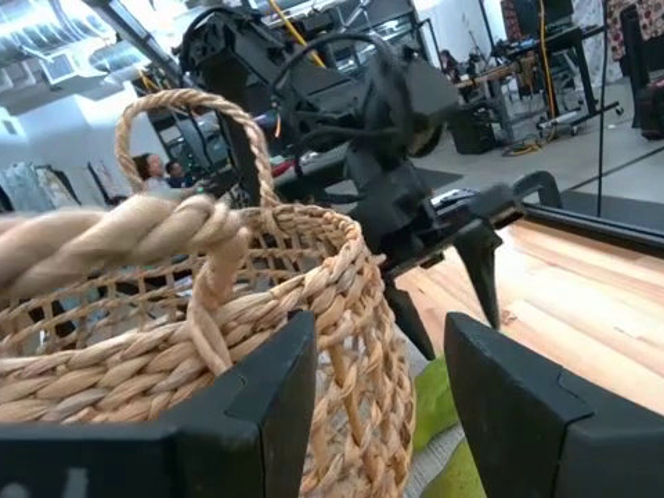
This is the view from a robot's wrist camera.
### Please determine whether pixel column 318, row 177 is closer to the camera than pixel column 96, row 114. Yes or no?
Yes.

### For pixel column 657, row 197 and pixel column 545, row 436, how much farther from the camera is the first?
About 2.44 m.

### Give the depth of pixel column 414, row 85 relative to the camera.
About 0.34 m.

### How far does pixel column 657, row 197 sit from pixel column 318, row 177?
About 2.38 m.

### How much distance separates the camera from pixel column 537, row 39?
About 4.19 m.

